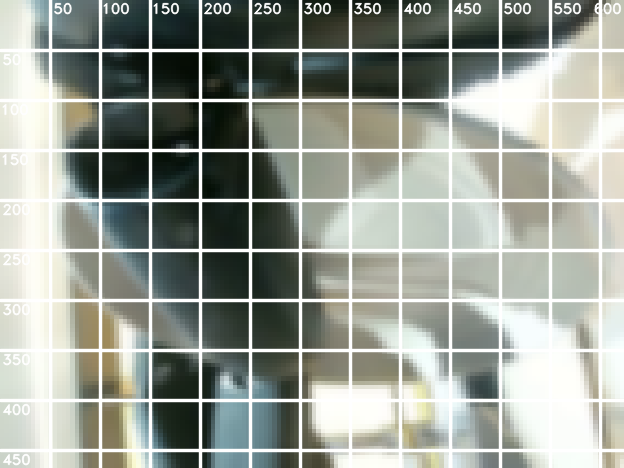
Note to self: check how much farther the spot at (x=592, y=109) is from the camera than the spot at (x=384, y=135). about 7.7 cm
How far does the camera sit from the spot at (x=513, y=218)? about 10.2 cm
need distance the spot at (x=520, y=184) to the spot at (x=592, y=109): about 11.5 cm
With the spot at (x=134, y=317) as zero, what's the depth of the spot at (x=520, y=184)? about -5.4 cm
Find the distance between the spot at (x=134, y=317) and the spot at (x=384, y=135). about 13.3 cm
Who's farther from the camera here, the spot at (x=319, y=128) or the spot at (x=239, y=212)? the spot at (x=319, y=128)
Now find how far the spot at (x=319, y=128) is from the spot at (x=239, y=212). about 3.6 cm
